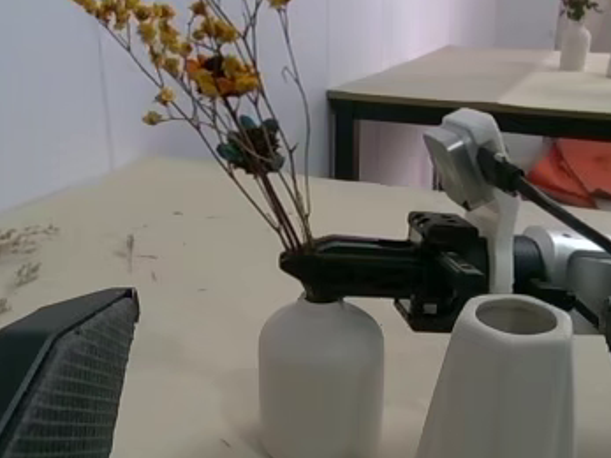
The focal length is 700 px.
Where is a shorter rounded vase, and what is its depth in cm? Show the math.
Location: (321, 379)
Endpoints: (259, 385), (382, 385)
Size in pixels = 382 - 259 = 123 px
Actual size ≈ 6.7 cm
Distance = focal length · actual size / size in pixels = 700 · 6.7 / 123 = 38.1 cm
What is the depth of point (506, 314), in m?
0.263
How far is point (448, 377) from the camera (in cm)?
25.7
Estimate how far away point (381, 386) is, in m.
0.383
